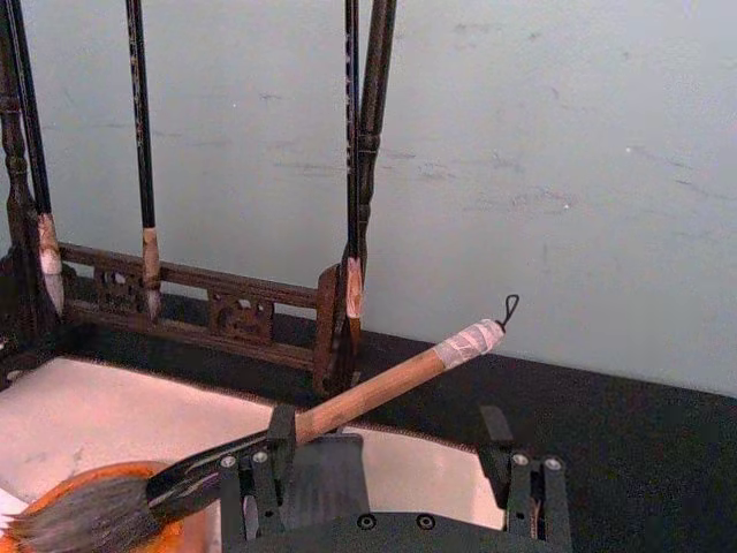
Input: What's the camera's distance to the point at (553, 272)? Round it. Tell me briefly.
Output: Somewhere near 0.42m.
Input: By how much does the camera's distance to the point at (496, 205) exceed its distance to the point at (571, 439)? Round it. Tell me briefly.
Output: Roughly 0.06m.
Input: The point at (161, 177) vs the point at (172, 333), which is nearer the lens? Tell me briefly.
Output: The point at (172, 333).
